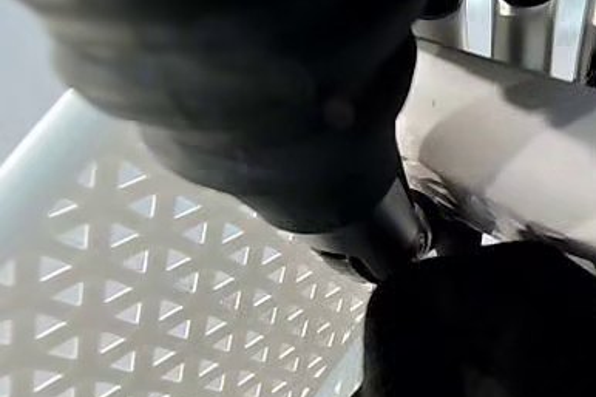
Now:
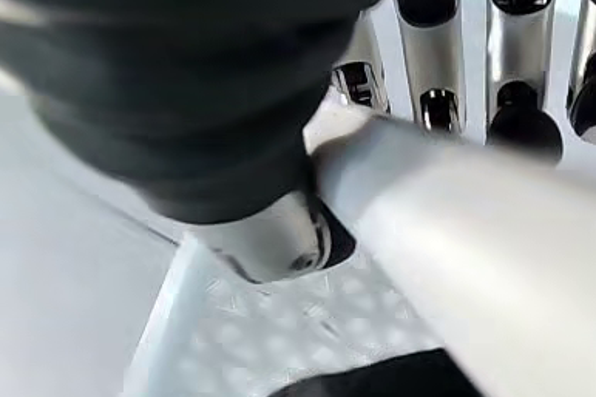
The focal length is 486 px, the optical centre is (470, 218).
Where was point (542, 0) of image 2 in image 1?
on the gripper
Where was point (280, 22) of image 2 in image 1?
on the gripper
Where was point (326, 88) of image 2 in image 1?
on the gripper
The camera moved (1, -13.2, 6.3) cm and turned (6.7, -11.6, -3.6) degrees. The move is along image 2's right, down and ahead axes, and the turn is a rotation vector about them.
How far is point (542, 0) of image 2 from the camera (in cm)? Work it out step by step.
In image 1: it moves with the camera, so can't triangulate
Depth ~ 11.2 cm
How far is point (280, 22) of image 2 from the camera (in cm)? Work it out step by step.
In image 1: it moves with the camera, so can't triangulate
Depth ~ 4.5 cm
